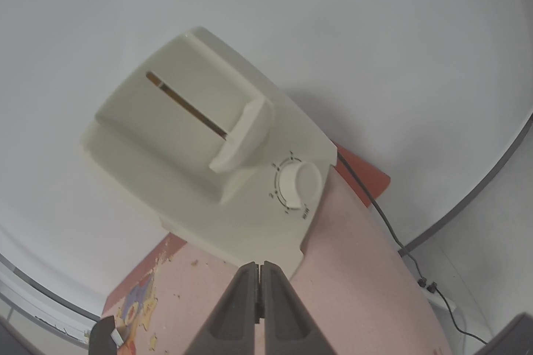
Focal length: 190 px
Distance of the dial at pixel (299, 182) from the lens? Use centimetres. A rough figure will do. Answer: 12
i wonder if the lever at pixel (240, 135) is wider than 4 centimeters Answer: no
Estimate how far from the lens the lever at pixel (240, 135) is. Use centimetres. A rough figure will do. Answer: 10
